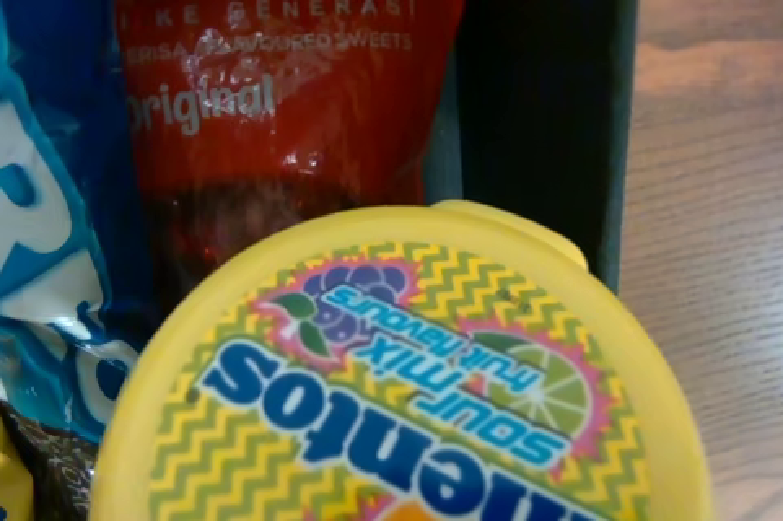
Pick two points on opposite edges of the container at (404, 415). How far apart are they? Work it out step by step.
Actual size ≈ 6.9 cm
Edge pixels: (123, 395), (682, 392)
Size in the image = √((682 - 123)² + (395 - 392)²) = 559 px
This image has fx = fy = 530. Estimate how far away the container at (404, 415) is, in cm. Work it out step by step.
Distance from the camera = focal length × actual size / size in the image = 530 × 6.9 / 559 = 6.5 cm
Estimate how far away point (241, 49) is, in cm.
9.3
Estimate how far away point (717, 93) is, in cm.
15.8
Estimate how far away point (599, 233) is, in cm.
8.5
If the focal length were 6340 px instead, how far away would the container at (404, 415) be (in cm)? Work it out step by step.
Distance from the camera = focal length × actual size / size in the image = 6340 × 6.9 / 559 = 78.3 cm
